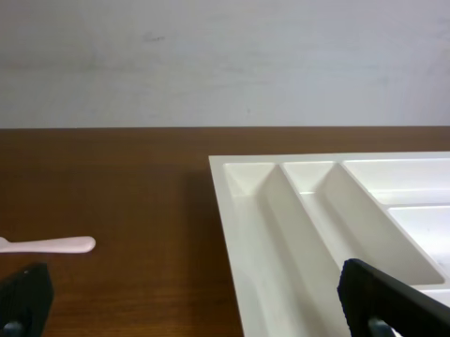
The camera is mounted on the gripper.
Tell me the sideways offset of the tray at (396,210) relative to the end effector. Give it in cm. 21.8 centimetres to the right.
How far ahead of the fingertips, along the approach axis, is the tray? Give it in cm. 20.9 centimetres.
